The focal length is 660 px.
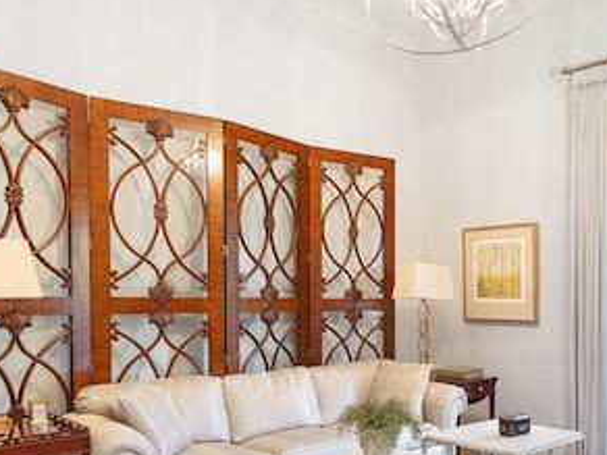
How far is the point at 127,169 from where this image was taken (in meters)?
4.29

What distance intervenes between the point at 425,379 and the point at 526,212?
5.23 ft

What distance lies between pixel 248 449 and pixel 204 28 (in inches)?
110

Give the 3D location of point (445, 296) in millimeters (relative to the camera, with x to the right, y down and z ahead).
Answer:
(1080, 517, 4916)

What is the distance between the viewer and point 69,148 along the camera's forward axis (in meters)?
3.99

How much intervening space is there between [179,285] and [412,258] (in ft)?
7.29

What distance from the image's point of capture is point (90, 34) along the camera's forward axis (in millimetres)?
4344

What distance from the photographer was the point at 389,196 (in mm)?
5422

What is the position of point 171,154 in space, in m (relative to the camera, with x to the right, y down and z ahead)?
(-0.80, -0.44, 4.53)

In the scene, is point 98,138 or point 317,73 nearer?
point 98,138

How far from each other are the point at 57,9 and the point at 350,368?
2.78 meters

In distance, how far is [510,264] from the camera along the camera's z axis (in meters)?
5.05

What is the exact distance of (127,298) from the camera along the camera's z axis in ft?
13.7

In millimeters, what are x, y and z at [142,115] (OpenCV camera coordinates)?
(-892, -626, 4218)

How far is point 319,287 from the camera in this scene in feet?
16.1

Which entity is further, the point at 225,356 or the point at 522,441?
the point at 225,356

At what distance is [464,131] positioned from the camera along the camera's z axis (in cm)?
558

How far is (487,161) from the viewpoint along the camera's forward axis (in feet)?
17.6

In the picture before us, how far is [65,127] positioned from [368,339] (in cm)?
266

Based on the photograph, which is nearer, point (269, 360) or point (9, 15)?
point (9, 15)

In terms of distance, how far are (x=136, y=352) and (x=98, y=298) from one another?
475 millimetres

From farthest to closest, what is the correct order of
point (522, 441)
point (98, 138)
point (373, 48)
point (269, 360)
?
point (373, 48) → point (269, 360) → point (98, 138) → point (522, 441)

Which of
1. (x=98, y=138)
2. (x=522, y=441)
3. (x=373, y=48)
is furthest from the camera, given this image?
(x=373, y=48)
